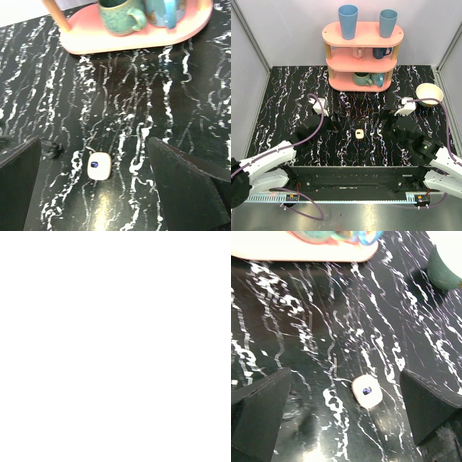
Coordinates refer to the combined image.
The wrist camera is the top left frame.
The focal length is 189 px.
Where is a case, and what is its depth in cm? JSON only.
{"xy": [99, 166], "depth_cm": 36.5}
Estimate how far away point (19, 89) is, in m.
0.589
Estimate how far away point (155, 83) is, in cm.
41.5
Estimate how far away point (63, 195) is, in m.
0.393
